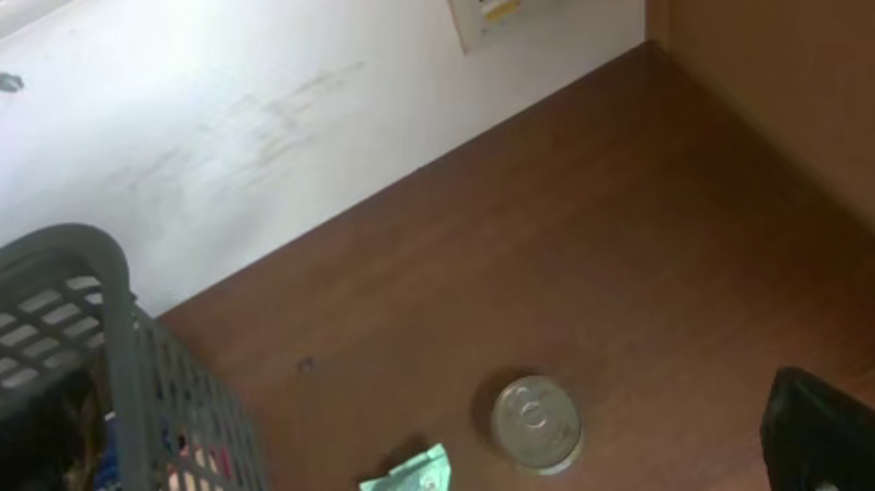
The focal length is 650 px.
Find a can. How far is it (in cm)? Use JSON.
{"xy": [537, 432], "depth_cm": 53.0}
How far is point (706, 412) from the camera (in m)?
0.537
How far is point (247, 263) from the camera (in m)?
0.730
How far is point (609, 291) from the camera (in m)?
0.616
